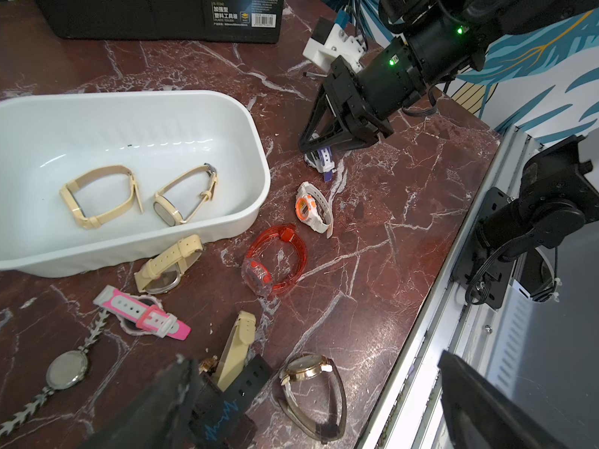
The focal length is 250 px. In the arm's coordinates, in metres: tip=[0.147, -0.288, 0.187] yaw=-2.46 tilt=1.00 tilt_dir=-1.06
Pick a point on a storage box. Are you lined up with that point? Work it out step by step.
Storage box: pixel (76, 136)
Where the gripper would land if lowered vertically: (275, 369)
Gap right in the image ≈ -0.235 m
Gap up in the image ≈ 0.213 m
Image right, in the arm's axes = (cos(yaw), sin(yaw)) = (cos(-2.46), sin(-2.46)) = (-0.777, -0.630)
Image up, in the arm's axes = (-sin(yaw), cos(yaw)) = (0.630, -0.777)
Move = gap right × image right + gap up × image up = -0.235 × (-0.777, -0.630) + 0.213 × (0.630, -0.777) = (0.317, -0.017) m
New position = tip + move = (0.147, -0.288) + (0.317, -0.017) = (0.464, -0.305) m
Distance to move = √(0.317² + (-0.017)²) = 0.317 m
Lined up (within 0.02 m)? 0.317 ≥ 0.02, so no
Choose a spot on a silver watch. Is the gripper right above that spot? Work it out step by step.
Silver watch: pixel (65, 369)
Where the gripper would land if lowered vertically: (275, 369)
Gap right in the image ≈ -0.168 m
Gap up in the image ≈ 0.000 m
Image right, in the arm's axes = (cos(yaw), sin(yaw)) = (cos(-2.46), sin(-2.46)) = (-0.777, -0.630)
Image up, in the arm's axes = (-sin(yaw), cos(yaw)) = (0.630, -0.777)
Move = gap right × image right + gap up × image up = -0.168 × (-0.777, -0.630) + 0.000 × (0.630, -0.777) = (0.131, 0.106) m
New position = tip + move = (0.147, -0.288) + (0.131, 0.106) = (0.278, -0.182) m
Distance to move = √(0.131² + 0.106²) = 0.169 m
Lined up (within 0.02 m)? 0.169 ≥ 0.02, so no
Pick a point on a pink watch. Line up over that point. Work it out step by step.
Pink watch: pixel (141, 315)
Where the gripper would land if lowered vertically: (275, 369)
Gap right in the image ≈ -0.113 m
Gap up in the image ≈ 0.036 m
Image right, in the arm's axes = (cos(yaw), sin(yaw)) = (cos(-2.46), sin(-2.46)) = (-0.777, -0.630)
Image up, in the arm's axes = (-sin(yaw), cos(yaw)) = (0.630, -0.777)
Move = gap right × image right + gap up × image up = -0.113 × (-0.777, -0.630) + 0.036 × (0.630, -0.777) = (0.110, 0.043) m
New position = tip + move = (0.147, -0.288) + (0.110, 0.043) = (0.257, -0.245) m
Distance to move = √(0.110² + 0.043²) = 0.118 m
Lined up already (within 0.02 m)? 0.118 ≥ 0.02, so no
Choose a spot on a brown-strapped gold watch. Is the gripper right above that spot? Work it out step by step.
Brown-strapped gold watch: pixel (313, 388)
Where the gripper would land if lowered vertically: (275, 369)
Gap right in the image ≈ 0.044 m
Gap up in the image ≈ -0.015 m
Image right, in the arm's axes = (cos(yaw), sin(yaw)) = (cos(-2.46), sin(-2.46)) = (-0.777, -0.630)
Image up, in the arm's axes = (-sin(yaw), cos(yaw)) = (0.630, -0.777)
Move = gap right × image right + gap up × image up = 0.044 × (-0.777, -0.630) + (-0.015) × (0.630, -0.777) = (-0.044, -0.016) m
New position = tip + move = (0.147, -0.288) + (-0.044, -0.016) = (0.103, -0.304) m
Distance to move = √((-0.044)² + (-0.016)²) = 0.047 m
Lined up (within 0.02 m)? 0.047 ≥ 0.02, so no
